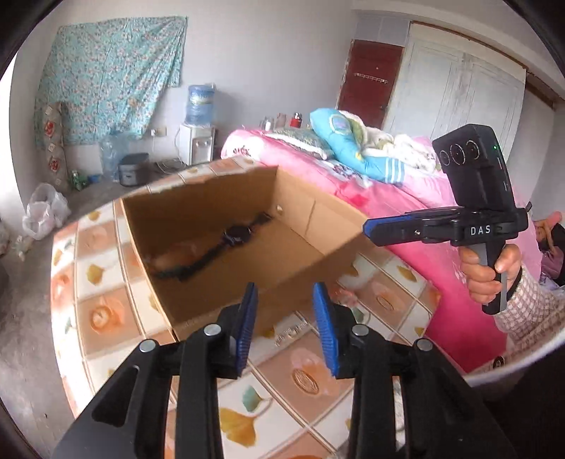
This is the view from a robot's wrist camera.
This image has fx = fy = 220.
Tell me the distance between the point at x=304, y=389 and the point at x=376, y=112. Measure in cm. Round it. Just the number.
309
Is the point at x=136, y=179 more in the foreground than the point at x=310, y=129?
No.
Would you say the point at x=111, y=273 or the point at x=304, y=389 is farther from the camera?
point at x=111, y=273
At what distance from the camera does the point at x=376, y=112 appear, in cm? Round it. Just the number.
236
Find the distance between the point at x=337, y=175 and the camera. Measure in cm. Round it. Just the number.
68
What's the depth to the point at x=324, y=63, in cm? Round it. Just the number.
214
